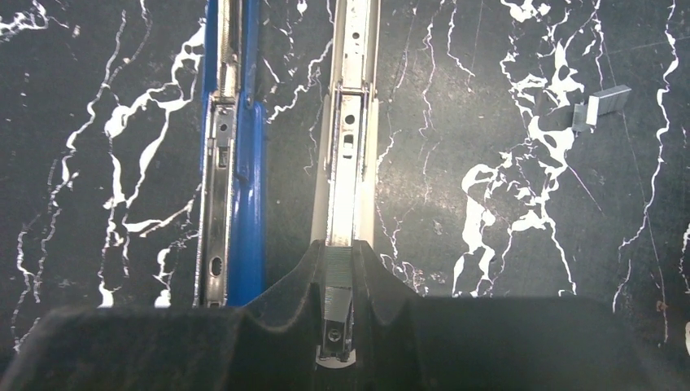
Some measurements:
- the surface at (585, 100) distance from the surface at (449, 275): 13.3 cm
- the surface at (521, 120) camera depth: 20.8 cm
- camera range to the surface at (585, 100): 20.9 cm
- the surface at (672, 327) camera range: 19.6 cm
